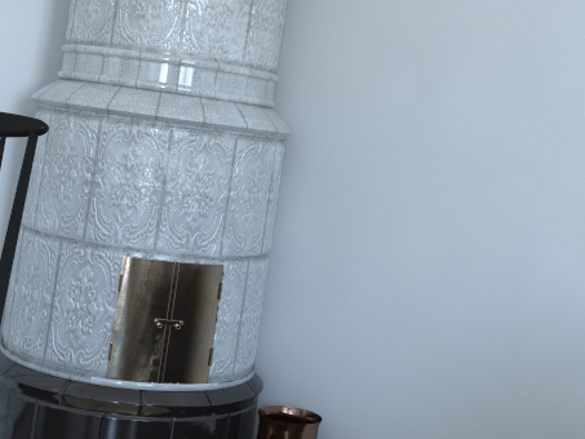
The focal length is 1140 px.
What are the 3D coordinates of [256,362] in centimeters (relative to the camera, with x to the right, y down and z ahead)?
(-10, 41, 341)

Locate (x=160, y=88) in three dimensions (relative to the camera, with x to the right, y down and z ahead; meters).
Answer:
(-0.34, -0.34, 2.93)

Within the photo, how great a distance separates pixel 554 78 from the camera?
273 cm

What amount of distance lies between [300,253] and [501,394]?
0.76 meters

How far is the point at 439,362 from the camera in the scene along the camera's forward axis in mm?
2951

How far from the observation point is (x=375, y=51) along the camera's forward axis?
3.13m

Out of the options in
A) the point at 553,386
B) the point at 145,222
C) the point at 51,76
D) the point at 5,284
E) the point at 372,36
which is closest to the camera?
the point at 5,284

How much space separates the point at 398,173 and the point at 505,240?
38cm

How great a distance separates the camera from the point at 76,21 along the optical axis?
3053 mm

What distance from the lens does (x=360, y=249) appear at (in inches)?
124

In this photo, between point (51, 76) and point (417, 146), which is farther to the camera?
point (51, 76)

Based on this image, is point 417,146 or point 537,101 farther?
point 417,146

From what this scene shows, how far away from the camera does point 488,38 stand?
2.87 meters

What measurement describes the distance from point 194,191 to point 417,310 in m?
0.66

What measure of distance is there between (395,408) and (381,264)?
1.23ft

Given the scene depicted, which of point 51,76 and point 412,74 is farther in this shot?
point 51,76

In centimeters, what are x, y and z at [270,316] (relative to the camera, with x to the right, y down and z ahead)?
(-6, 28, 337)

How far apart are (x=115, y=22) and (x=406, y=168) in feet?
2.83

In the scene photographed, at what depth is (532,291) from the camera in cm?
277

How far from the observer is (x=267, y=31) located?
308 centimetres

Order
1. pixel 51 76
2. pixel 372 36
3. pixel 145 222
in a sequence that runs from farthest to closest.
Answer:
pixel 51 76
pixel 372 36
pixel 145 222

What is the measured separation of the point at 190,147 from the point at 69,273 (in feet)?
1.46

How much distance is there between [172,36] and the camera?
292cm
